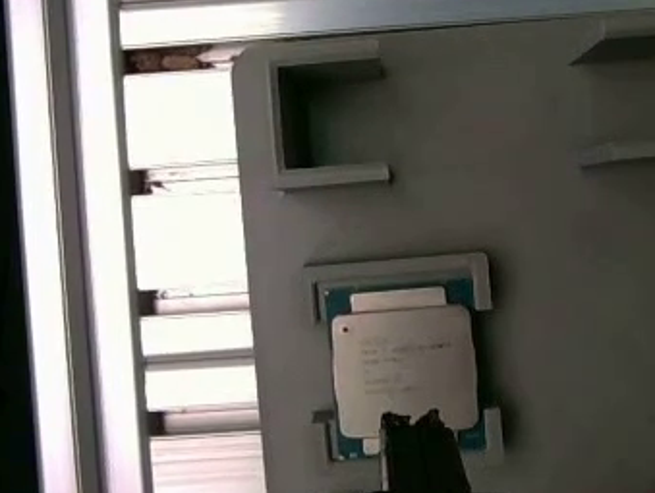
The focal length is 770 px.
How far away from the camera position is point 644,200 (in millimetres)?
238

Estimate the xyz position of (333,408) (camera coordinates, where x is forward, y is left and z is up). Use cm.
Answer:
(24.6, -0.2, -5.1)

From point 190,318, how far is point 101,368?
0.034 meters

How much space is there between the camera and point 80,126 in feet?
0.841

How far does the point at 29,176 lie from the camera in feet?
0.843

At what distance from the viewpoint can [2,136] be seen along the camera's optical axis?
3.620 ft

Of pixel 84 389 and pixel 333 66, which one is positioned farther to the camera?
pixel 84 389

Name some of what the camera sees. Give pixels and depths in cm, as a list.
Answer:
- grey fixture [594,298]: 24.1 cm
- cpu [400,364]: 23.2 cm

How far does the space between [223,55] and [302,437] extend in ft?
0.418

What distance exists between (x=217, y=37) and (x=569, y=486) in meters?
0.185

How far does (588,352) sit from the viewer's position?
0.795 feet

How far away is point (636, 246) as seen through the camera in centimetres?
23.9

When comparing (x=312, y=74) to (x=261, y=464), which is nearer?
(x=312, y=74)

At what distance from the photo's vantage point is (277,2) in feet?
0.815

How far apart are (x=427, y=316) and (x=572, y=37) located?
10.0cm

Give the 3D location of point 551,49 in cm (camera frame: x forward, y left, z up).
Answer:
(23.7, -7.2, 6.3)

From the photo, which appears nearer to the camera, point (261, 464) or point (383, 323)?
point (383, 323)

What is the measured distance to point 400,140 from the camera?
243 mm
